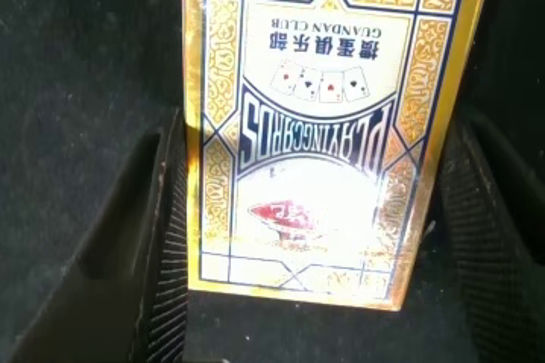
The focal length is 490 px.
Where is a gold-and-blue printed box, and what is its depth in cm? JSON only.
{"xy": [328, 116], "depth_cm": 11.2}
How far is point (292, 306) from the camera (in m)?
0.151
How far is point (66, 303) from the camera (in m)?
0.075
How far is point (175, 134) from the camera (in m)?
0.113
